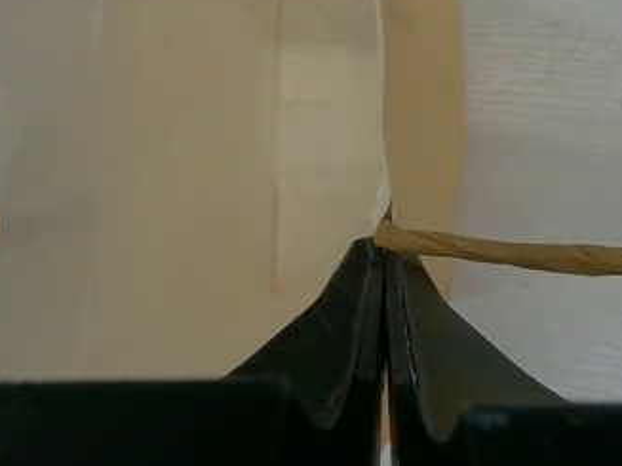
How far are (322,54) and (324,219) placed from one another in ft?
0.251

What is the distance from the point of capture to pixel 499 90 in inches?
12.91

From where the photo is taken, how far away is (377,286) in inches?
4.62

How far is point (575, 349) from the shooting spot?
32.8 cm

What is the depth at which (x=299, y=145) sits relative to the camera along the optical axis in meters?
0.348

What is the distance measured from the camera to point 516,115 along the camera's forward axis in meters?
0.327

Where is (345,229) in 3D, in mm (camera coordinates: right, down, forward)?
(16, -2, 347)

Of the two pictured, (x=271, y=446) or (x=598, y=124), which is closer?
(x=271, y=446)

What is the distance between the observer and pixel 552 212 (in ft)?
1.070

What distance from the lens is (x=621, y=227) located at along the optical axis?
1.050 ft

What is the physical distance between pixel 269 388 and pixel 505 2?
0.321 meters

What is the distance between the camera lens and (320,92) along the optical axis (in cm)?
34.5

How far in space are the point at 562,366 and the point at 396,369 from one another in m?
0.267

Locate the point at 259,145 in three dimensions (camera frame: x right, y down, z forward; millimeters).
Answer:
(-22, -39, 334)

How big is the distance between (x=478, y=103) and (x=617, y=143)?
0.064 metres

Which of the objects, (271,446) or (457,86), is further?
(457,86)
